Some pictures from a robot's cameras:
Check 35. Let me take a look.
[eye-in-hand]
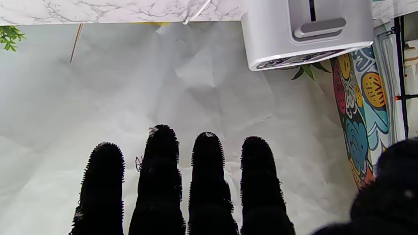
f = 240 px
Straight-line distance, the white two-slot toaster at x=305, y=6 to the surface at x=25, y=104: 73.6 cm.
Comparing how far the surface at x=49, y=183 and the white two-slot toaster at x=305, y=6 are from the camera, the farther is the surface at x=49, y=183.
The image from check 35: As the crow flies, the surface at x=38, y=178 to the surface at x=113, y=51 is 44.3 cm.
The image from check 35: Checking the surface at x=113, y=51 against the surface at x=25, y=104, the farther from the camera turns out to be the surface at x=113, y=51.
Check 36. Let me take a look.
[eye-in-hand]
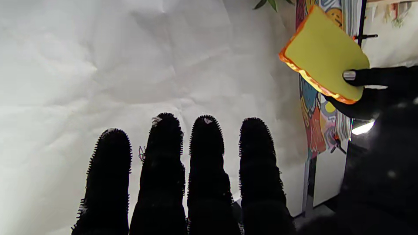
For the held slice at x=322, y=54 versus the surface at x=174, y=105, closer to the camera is the held slice at x=322, y=54.
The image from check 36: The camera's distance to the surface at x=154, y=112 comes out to 84.2 cm.
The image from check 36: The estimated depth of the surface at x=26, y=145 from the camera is 68.1 cm.
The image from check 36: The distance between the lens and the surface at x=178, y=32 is 85.9 cm.
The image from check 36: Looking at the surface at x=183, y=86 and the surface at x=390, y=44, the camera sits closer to the surface at x=183, y=86.
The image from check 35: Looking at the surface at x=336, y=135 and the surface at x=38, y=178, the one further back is the surface at x=336, y=135.
